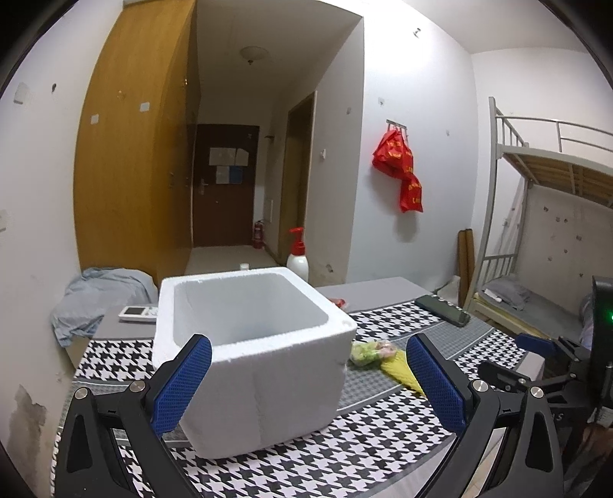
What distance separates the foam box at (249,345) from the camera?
0.6 feet
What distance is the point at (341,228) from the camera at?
5.5 feet
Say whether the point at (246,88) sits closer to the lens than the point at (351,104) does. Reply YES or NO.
NO
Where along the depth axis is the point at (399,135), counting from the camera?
4.5 feet
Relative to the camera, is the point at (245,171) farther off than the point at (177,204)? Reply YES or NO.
YES
